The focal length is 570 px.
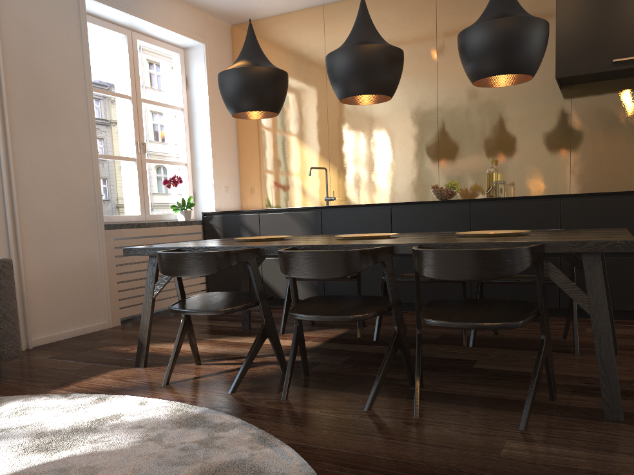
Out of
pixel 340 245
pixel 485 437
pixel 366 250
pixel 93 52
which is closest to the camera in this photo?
pixel 485 437

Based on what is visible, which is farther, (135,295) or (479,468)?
(135,295)

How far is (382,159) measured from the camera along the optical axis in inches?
212

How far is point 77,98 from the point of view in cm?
427

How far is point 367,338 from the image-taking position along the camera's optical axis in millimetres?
3691

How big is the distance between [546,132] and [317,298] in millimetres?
2939

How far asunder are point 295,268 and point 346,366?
2.88ft

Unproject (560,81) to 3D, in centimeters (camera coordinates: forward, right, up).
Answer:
(449, 187, 119)

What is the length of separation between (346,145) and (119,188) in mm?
55282

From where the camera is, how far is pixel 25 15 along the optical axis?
392 cm

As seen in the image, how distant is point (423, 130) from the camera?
5196mm

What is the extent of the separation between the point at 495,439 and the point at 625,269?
249cm

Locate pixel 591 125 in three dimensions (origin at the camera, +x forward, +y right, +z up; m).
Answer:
(4.59, 2.17, 0.88)

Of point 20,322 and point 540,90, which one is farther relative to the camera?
point 540,90

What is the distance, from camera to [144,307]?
318 cm

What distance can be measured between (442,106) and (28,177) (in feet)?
11.1

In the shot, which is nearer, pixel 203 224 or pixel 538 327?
pixel 538 327

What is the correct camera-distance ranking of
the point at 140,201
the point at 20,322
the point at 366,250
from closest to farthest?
the point at 366,250 → the point at 20,322 → the point at 140,201

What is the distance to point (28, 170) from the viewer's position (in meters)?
3.87

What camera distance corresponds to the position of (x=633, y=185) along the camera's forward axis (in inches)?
176

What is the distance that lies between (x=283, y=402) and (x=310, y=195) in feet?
11.4

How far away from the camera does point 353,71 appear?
9.60 ft

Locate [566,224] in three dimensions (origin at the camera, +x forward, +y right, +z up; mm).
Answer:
(4056, 1759, 91)
